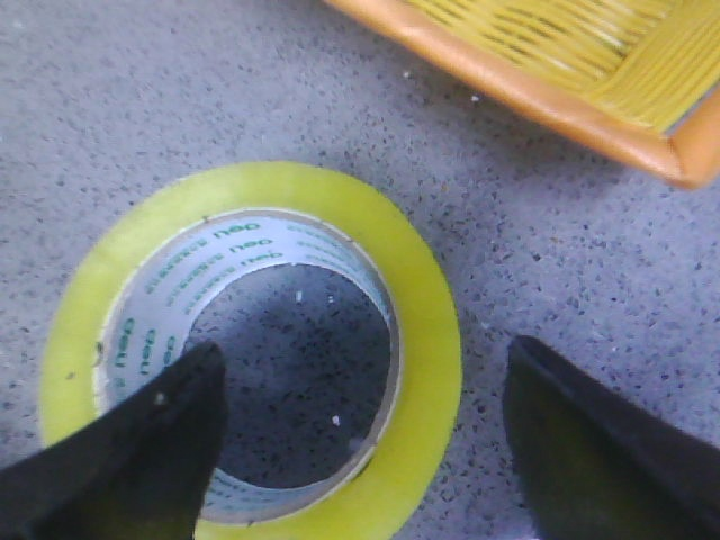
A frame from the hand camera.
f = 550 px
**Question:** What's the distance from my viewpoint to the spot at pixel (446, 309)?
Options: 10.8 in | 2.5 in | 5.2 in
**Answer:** 5.2 in

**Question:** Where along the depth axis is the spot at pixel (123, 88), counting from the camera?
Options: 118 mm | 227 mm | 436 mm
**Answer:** 227 mm

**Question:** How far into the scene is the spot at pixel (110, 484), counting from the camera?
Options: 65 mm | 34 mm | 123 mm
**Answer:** 65 mm

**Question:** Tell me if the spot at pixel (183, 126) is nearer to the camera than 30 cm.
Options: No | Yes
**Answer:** Yes

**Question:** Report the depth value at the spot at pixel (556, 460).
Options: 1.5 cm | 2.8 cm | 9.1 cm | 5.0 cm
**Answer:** 9.1 cm

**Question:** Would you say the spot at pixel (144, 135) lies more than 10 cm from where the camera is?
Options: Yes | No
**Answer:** Yes

